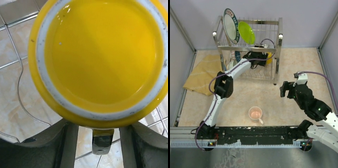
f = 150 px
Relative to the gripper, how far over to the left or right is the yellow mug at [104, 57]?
0.1 in right
